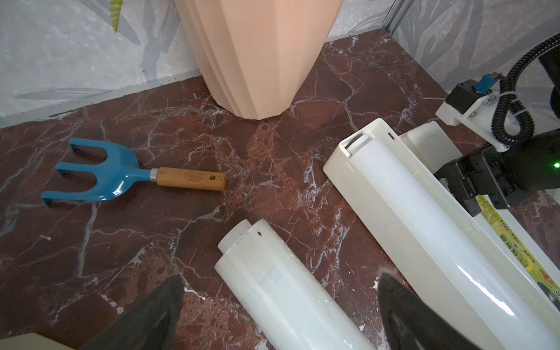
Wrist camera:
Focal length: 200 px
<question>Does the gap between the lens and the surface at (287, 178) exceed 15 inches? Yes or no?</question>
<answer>No.</answer>
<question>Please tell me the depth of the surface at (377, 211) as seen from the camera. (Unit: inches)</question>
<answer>9.8 inches.</answer>
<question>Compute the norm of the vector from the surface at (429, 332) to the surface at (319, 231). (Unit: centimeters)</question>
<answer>20.6 centimeters.</answer>
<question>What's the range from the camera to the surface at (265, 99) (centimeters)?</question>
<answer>27.1 centimeters.</answer>
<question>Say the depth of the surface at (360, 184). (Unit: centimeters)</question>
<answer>25.3 centimeters.</answer>
